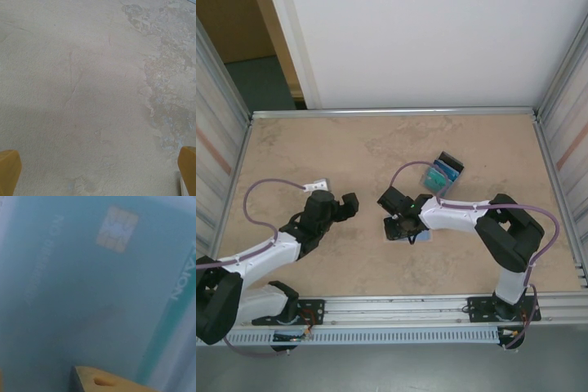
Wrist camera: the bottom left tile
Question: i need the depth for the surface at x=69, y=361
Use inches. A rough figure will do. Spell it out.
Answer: four inches

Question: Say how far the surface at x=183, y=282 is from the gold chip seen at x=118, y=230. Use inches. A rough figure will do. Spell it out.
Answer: one inch

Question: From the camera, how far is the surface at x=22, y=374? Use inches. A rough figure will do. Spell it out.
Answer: four inches

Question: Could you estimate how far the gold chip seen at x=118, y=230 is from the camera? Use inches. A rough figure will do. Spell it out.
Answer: three inches

